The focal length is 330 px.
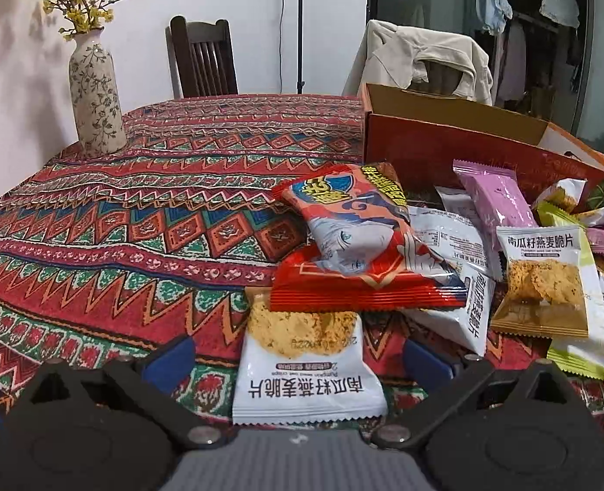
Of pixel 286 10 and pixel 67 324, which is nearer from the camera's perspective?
pixel 67 324

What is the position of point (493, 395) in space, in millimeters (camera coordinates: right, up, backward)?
(58, -45, -78)

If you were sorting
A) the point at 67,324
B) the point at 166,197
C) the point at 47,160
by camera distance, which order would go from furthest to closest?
the point at 47,160, the point at 166,197, the point at 67,324

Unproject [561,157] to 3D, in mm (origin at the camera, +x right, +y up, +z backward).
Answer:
(249, 88, -231)

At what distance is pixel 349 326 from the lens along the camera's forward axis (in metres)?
0.151

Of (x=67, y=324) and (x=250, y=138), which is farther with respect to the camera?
(x=250, y=138)

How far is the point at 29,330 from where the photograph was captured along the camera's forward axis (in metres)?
0.147

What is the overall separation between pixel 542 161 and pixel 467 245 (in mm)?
146

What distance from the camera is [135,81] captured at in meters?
0.601

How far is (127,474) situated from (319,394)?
3.70 inches

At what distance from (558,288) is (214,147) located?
38.6 cm

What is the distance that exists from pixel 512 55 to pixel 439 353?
3.606m

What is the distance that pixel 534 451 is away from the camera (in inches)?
1.63

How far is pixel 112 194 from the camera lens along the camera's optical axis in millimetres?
283

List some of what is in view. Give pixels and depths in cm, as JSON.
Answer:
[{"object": "red cartoon packet", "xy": [363, 249], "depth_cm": 15.9}, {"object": "open orange cardboard box", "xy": [455, 144], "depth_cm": 25.2}, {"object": "dark wooden chair", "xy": [203, 58], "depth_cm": 86.9}, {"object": "flowered vase", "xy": [96, 96], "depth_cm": 34.4}, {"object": "white oat-crisp packet", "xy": [306, 375], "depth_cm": 13.0}]

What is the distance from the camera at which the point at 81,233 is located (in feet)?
0.762

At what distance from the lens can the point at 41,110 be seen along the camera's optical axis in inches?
13.93

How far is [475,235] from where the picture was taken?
0.210m
